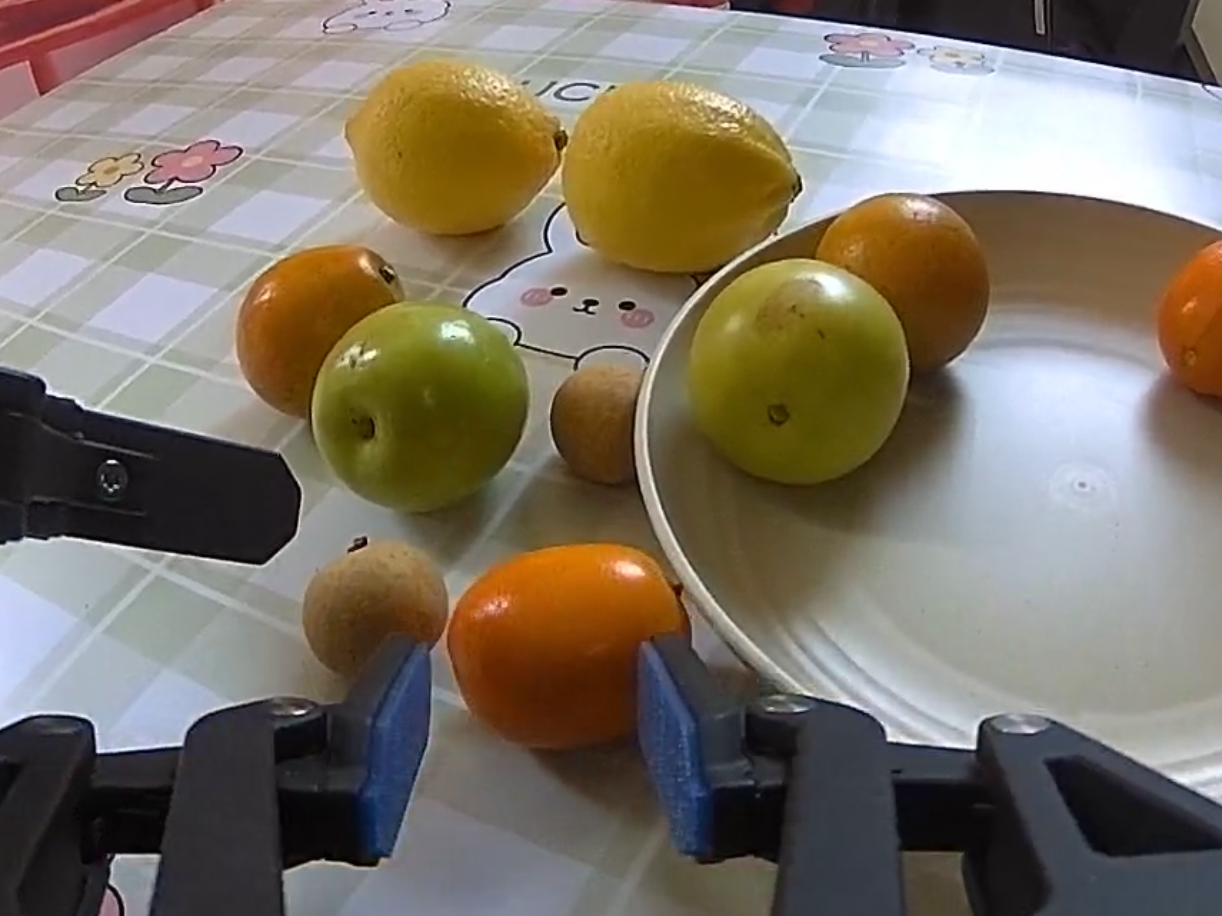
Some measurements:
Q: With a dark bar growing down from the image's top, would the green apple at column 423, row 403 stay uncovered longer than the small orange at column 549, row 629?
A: No
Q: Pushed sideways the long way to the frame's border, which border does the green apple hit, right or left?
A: Right
